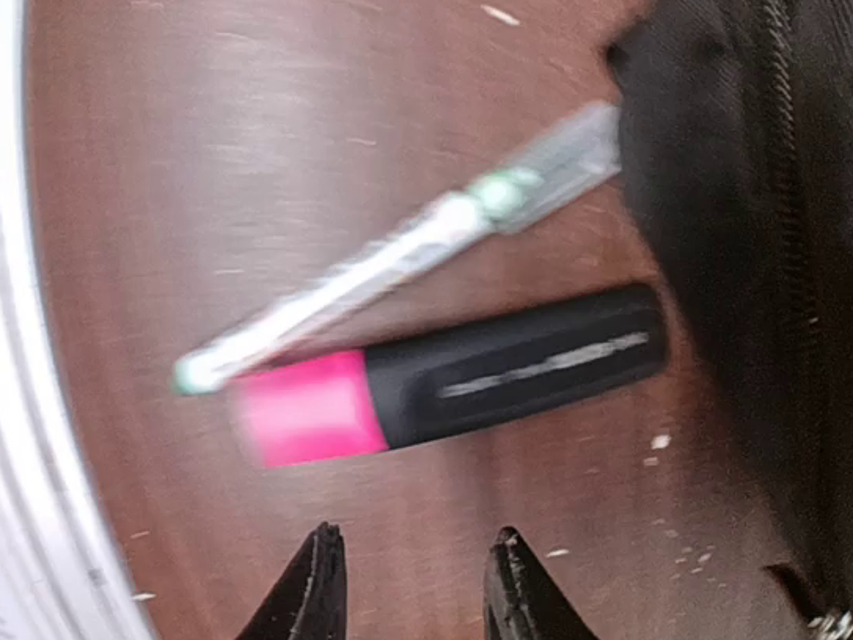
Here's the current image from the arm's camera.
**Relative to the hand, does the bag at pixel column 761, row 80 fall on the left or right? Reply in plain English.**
Right, as far as I can tell.

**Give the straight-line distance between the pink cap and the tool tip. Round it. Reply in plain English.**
roughly 0.05 meters

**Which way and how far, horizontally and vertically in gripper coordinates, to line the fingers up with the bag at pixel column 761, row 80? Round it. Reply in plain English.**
It's 0.09 meters to the right and 0.09 meters up in the gripper's frame.

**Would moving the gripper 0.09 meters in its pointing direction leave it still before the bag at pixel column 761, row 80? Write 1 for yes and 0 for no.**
0

